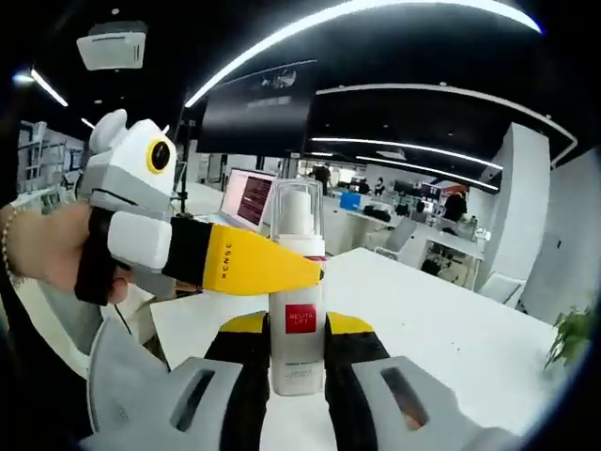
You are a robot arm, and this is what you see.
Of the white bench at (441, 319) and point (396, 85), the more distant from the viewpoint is point (396, 85).
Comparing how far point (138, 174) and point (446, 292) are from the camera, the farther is point (446, 292).
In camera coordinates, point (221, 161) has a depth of 4.51 m.
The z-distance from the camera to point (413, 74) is 1.67 m.
